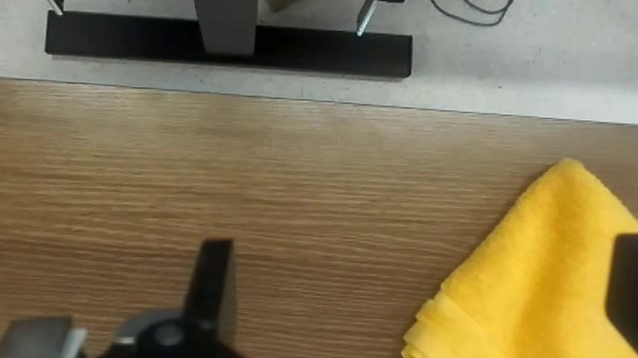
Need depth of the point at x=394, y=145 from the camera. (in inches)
19.2 inches
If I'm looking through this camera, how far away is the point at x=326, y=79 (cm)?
122.3 centimeters
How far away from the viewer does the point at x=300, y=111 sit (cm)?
48.2 centimeters
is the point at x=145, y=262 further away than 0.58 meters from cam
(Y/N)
N
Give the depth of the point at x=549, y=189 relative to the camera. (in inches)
19.0 inches
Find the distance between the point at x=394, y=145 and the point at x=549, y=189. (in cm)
11.1 centimeters
